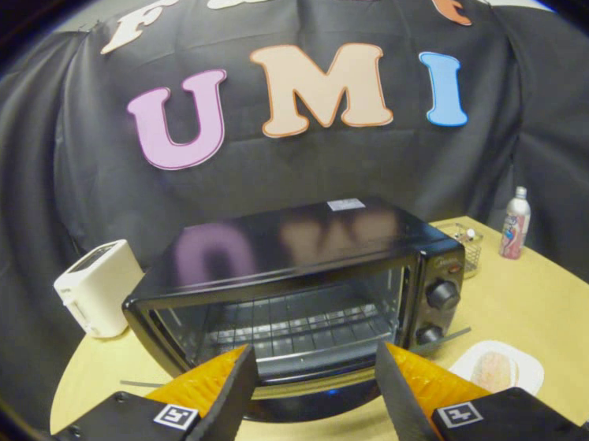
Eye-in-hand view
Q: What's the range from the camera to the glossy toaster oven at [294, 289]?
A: About 19.7 cm.
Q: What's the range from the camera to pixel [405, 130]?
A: About 64.9 cm.
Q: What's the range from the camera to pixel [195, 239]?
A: About 31.3 cm.
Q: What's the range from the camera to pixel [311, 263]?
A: About 21.0 cm.
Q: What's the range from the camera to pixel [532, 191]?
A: About 68.6 cm.
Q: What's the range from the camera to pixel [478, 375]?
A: About 20.2 cm.
